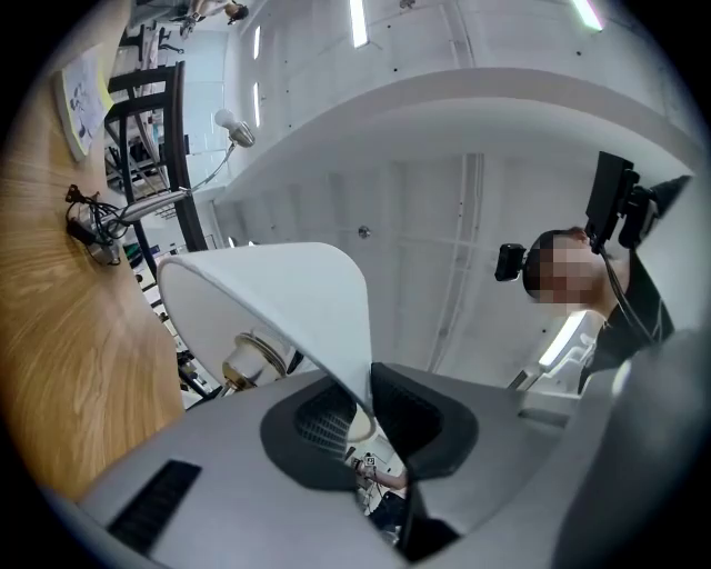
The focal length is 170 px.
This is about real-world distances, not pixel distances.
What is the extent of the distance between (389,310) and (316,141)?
10.787ft

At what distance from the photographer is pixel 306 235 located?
433.7 centimetres

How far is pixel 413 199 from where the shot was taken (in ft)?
7.601

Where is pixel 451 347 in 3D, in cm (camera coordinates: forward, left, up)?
(280.1, -177.1, -119.5)

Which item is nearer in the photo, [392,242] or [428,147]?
[428,147]

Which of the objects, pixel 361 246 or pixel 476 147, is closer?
pixel 476 147

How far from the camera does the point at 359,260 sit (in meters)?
3.596

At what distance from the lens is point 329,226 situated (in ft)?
12.151

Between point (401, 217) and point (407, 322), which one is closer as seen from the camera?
point (401, 217)

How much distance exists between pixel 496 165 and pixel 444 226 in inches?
41.15

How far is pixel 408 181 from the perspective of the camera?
2.232 meters

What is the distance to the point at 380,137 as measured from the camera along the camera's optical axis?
4.457 feet

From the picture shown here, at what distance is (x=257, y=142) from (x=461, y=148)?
186.85 inches

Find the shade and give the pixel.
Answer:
(291, 292)

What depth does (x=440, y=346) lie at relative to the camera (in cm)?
297.8

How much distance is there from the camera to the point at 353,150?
173.1cm

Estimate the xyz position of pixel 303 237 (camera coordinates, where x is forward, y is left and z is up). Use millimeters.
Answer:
(4441, 1474, 1290)

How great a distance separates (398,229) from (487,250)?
4.607 ft
